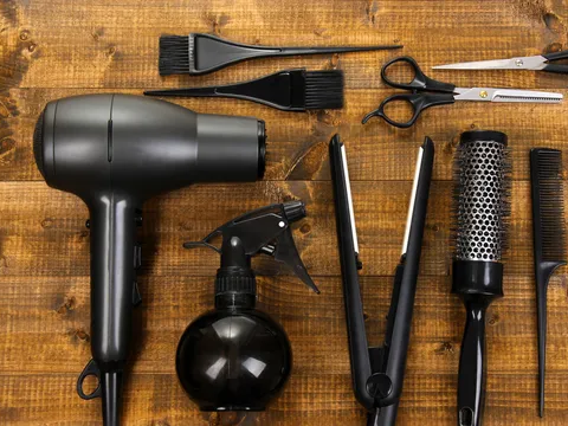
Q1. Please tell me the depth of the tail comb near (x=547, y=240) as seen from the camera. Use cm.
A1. ~83.0 cm.

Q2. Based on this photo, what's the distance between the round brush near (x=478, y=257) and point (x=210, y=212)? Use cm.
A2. ~22.6 cm.

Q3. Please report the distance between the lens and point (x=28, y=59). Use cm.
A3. ~85.3 cm.

